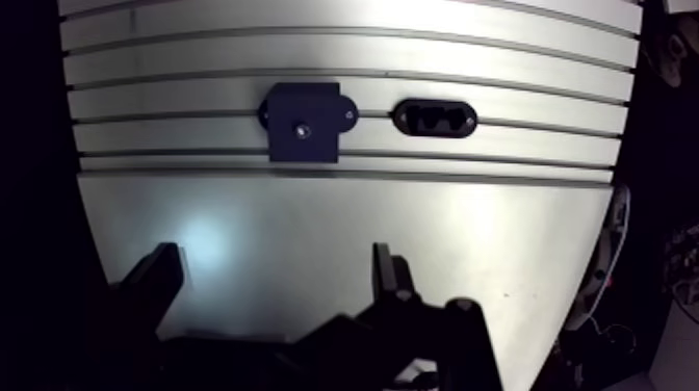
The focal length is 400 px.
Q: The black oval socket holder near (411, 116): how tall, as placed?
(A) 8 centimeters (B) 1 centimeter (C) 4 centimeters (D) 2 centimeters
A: C
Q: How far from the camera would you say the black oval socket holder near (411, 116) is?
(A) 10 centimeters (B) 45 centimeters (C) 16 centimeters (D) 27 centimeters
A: B
